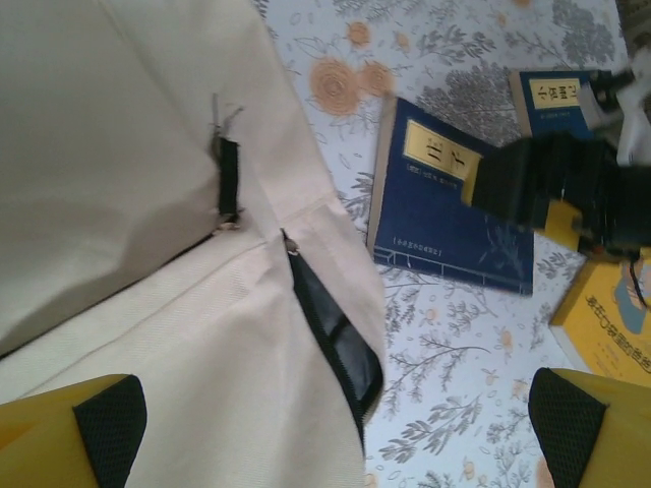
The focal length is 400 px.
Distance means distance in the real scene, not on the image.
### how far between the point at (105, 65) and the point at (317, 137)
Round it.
0.14 m

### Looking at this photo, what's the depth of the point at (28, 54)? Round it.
0.16 m

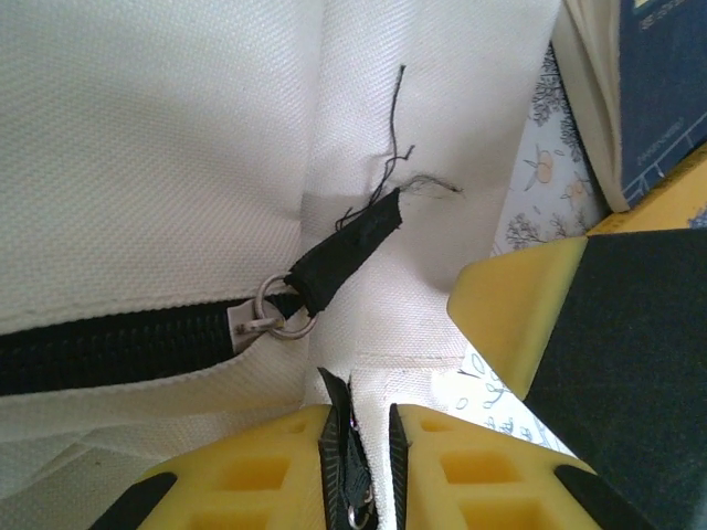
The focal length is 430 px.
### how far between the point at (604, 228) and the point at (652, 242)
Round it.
0.14 m

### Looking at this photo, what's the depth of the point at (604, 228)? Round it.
0.21 m

